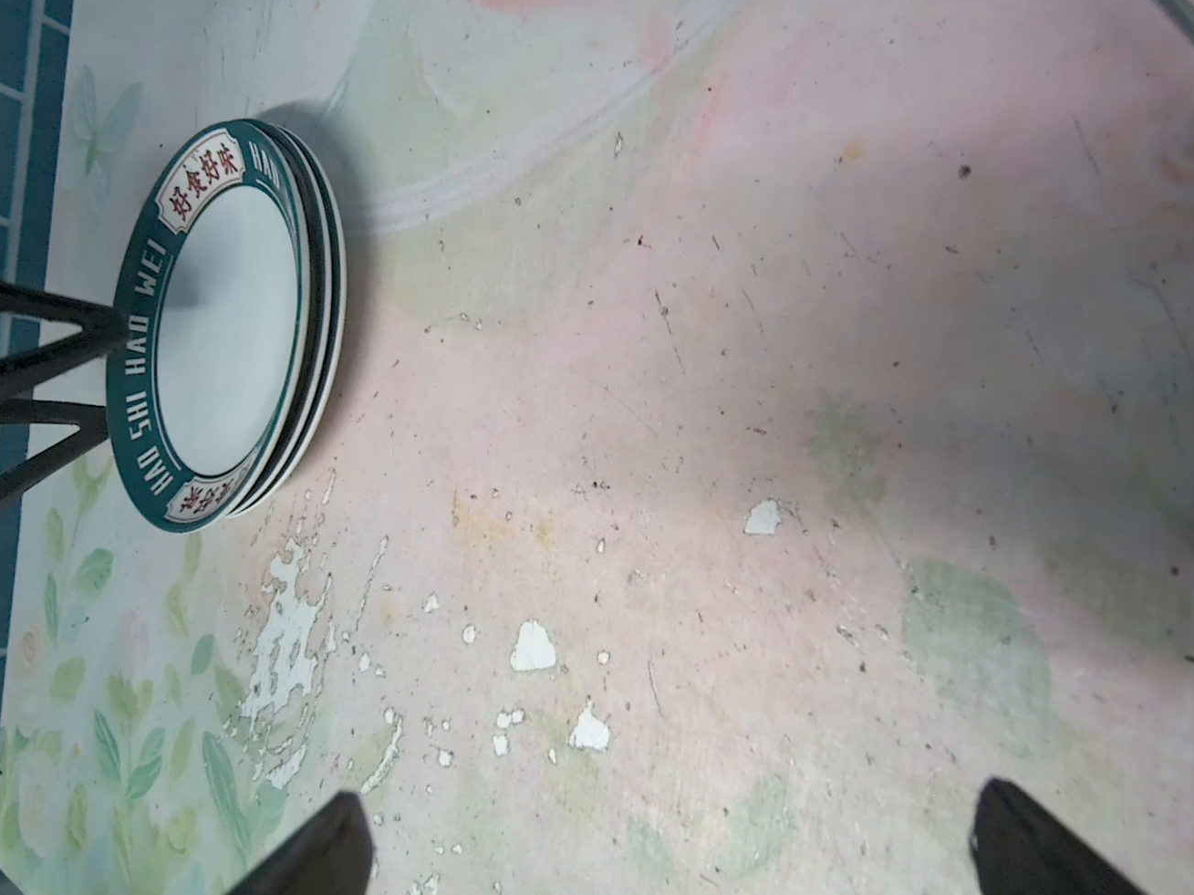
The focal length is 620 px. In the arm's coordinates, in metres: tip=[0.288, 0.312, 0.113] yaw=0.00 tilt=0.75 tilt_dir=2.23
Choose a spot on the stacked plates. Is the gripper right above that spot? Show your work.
Stacked plates: at (229, 321)
Spot straight below the gripper: (824, 684)
Offset right in the picture ≈ -0.294 m
Offset up in the picture ≈ 0.142 m
Picture right, in the arm's axes = (cos(yaw), sin(yaw)) = (cos(0.00), sin(0.00)) = (1.000, 0.000)
Picture up, in the arm's axes = (-sin(yaw), cos(yaw)) = (0.000, 1.000)
Move = offset right × picture right + offset up × picture up = -0.294 × (1.000, 0.000) + 0.142 × (0.000, 1.000) = (-0.294, 0.142) m
Goal = tip + move = (0.288, 0.312) + (-0.294, 0.142) = (-0.006, 0.454) m
Length of the move = √((-0.294)² + 0.142²) = 0.326 m
Lined up (within 0.02 m)? 0.326 ≥ 0.02, so no
